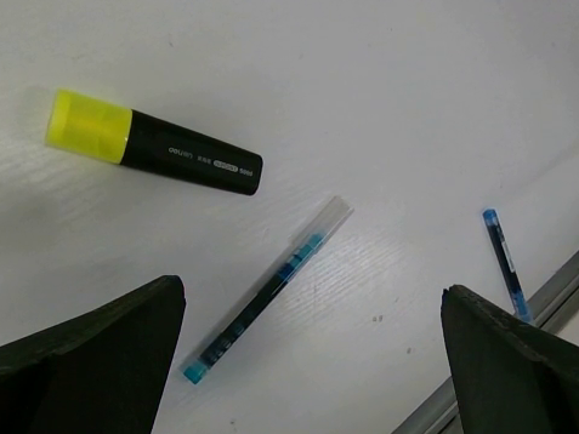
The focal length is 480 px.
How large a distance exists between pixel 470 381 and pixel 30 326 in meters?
0.198

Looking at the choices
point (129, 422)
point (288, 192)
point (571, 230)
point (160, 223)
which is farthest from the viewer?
point (571, 230)

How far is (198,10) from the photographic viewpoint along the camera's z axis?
26.4 cm

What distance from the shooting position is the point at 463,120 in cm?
36.4

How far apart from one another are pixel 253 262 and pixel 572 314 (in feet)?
1.136

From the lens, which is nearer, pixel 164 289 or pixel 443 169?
pixel 164 289

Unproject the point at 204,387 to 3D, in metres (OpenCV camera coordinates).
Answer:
(-0.047, 0.095, 0.265)

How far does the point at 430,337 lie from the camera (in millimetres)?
351

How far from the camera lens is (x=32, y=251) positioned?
0.226 meters

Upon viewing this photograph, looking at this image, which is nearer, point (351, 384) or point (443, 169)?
point (351, 384)

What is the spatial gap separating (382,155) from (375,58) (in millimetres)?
65

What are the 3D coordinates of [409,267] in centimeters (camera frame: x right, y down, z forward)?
(8.7, 3.7, 33.9)

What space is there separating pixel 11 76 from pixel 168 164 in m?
0.075

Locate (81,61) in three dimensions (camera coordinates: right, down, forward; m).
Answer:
(-0.098, -0.073, 0.236)

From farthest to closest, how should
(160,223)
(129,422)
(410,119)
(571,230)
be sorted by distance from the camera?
(571,230) → (410,119) → (160,223) → (129,422)

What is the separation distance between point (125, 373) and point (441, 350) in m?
0.298

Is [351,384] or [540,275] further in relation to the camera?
[540,275]

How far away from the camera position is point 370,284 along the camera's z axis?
322 millimetres

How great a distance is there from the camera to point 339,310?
0.309m

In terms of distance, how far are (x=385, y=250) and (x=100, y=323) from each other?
247mm

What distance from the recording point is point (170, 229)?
0.256 m

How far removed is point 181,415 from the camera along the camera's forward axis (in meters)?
0.259

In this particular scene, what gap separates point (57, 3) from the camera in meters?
0.232
